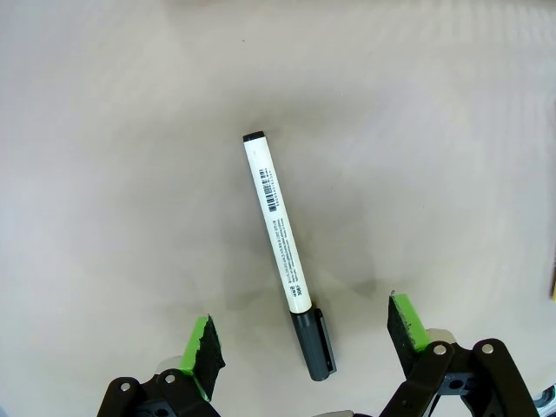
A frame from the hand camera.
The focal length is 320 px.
Input: I'd like to know the distance between the marker near (279, 234) and the surface at (450, 186).
[A] 0.175 m
[B] 0.089 m
[C] 0.345 m
Output: B
Input: does the camera sit more than 0.31 m from the marker near (279, 234)
[A] No
[B] Yes
Output: A
Input: Depth of the surface at (258, 343) from the viewer?
[A] 0.167 m
[B] 0.319 m
Output: A
Input: What distance is the surface at (450, 186) from the camera at?
[A] 0.140 m
[B] 0.235 m
Output: A
